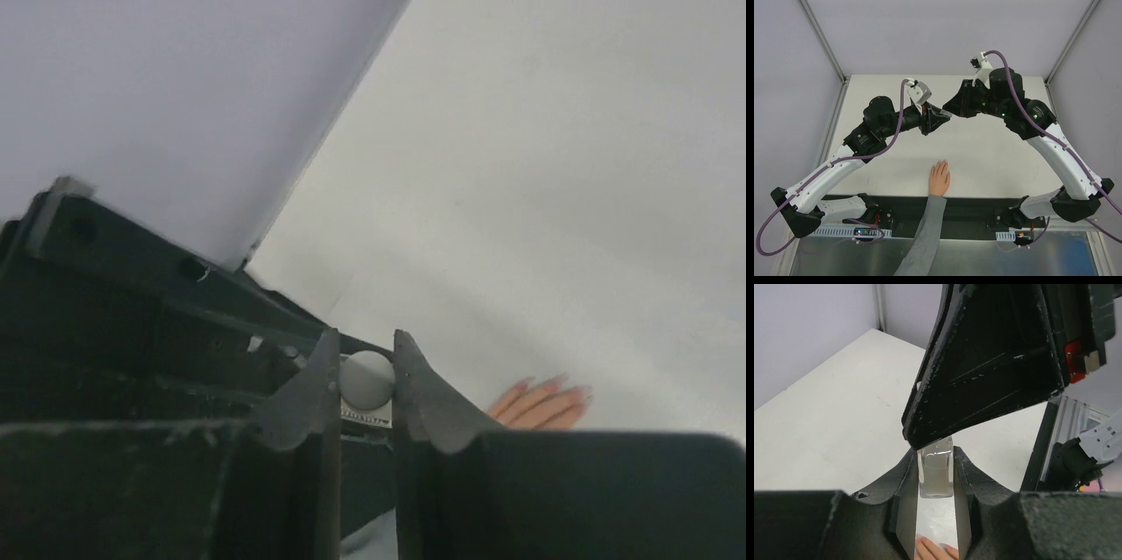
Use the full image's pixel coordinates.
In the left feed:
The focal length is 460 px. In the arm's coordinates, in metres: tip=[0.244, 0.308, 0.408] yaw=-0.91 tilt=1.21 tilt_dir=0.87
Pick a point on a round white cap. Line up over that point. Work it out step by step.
Round white cap: at (367, 376)
Going straight down, the gripper lands at: (559, 389)
Offset right in the image ≈ 0.014 m (measured parallel to the ground, though from here the point appears left of the landing spot)
Offset up in the image ≈ -0.015 m (measured parallel to the ground, though from here the point appears above the landing spot)
Image right, in the arm's axes = (cos(yaw), sin(yaw)) = (cos(-0.91), sin(-0.91)) = (0.614, -0.790)
Image up, in the arm's axes = (-sin(yaw), cos(yaw)) = (0.790, 0.614)
Move = offset right · image right + offset up · image up = 0.014 · (0.614, -0.790) + (-0.015) · (0.790, 0.614) = (-0.003, -0.020) m
New position = tip + move = (0.244, 0.308) + (-0.003, -0.020) = (0.241, 0.288) m
Length of the move = √((-0.003)² + (-0.020)²) = 0.02022 m
Lined up before moving (within 0.02 m)? 0.02022 ≥ 0.02, so no
